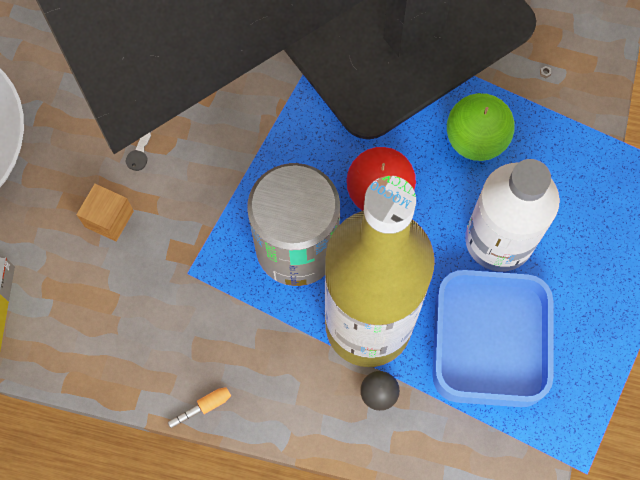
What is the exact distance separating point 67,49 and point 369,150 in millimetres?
304

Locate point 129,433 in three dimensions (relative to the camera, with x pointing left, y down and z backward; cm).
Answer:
(27.7, 28.2, -144.3)

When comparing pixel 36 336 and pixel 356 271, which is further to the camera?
pixel 36 336

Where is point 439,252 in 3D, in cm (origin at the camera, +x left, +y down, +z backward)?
(-10.7, 1.1, -88.8)

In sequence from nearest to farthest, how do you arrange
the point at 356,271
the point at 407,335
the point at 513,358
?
the point at 356,271 < the point at 407,335 < the point at 513,358

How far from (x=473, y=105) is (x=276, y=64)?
7.84 inches

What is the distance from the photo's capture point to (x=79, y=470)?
142.7 cm

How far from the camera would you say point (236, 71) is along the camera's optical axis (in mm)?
826

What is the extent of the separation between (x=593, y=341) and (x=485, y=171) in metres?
0.181

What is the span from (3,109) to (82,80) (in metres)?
0.253

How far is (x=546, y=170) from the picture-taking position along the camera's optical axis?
0.757 m

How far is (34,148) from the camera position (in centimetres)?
92.4

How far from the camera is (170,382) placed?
852 mm

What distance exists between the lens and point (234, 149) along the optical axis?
922mm

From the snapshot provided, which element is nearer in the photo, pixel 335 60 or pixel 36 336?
pixel 36 336

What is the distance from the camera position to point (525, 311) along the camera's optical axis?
867mm

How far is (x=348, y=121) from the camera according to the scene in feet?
3.016
